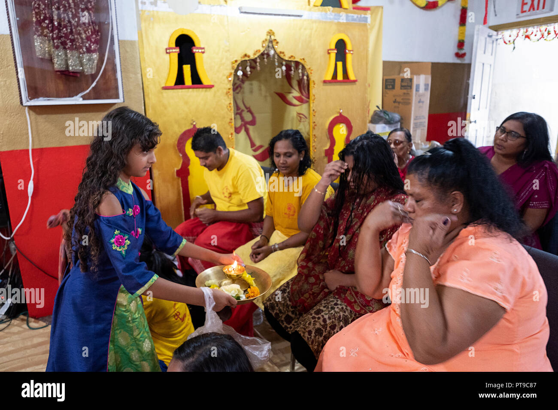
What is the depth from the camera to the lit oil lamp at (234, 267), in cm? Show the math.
Edges: (240, 258), (228, 277)
Physical size across the view ~ 12.8 cm
Apparent size = sqrt((240 - 228)**2 + (277 - 258)**2) = 22 px
Focal length ~ 400 px
Depth = focal length * physical size / apparent size = 400 * 12.8 / 22 = 232.7 cm
